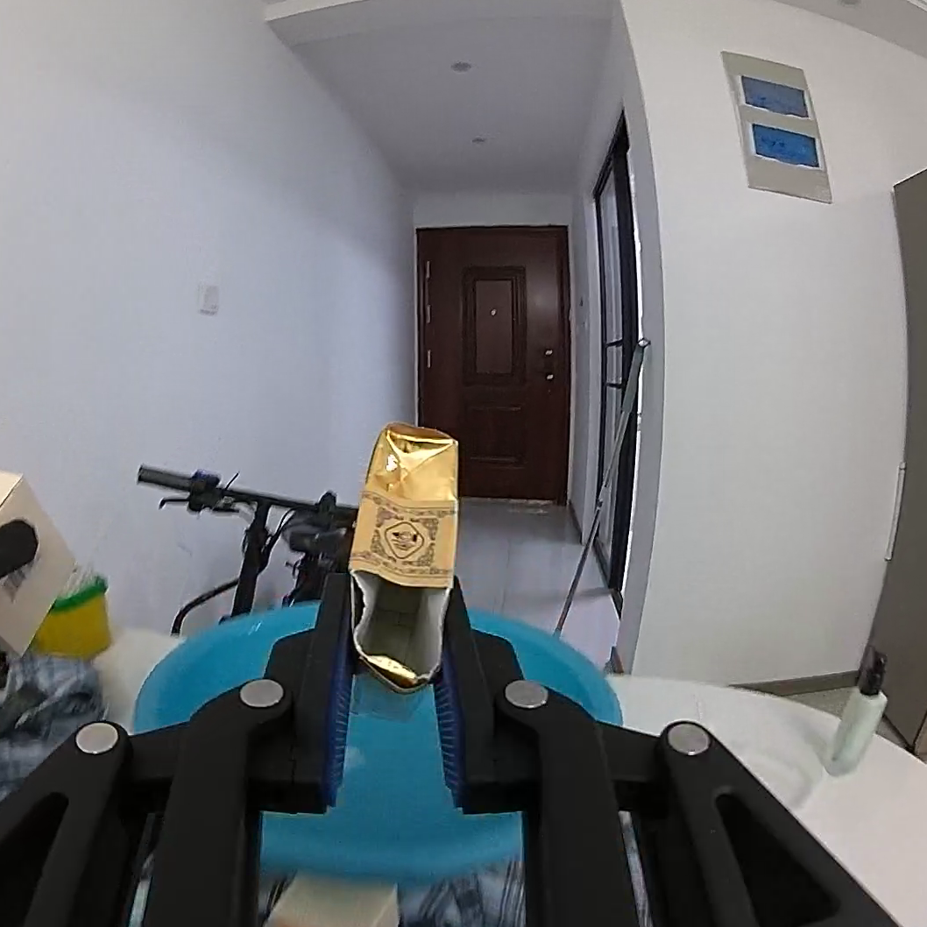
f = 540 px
> Work out how far the gold packet is from the camera's viewpoint.
10.9 centimeters
> the gold packet, width
2.0 centimeters
